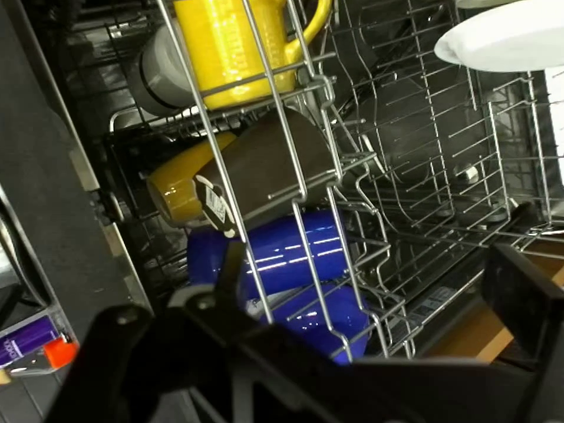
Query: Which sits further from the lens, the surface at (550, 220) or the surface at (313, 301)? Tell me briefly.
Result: The surface at (550, 220).
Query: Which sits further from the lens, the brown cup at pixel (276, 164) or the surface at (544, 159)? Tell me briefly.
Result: The surface at (544, 159).
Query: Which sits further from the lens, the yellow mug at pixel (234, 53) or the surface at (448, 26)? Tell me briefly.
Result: The surface at (448, 26).
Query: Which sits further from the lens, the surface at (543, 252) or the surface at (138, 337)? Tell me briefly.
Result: The surface at (543, 252).
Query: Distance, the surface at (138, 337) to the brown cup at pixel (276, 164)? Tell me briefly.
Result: ~25.1 cm
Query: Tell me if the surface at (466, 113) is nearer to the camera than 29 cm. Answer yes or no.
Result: No
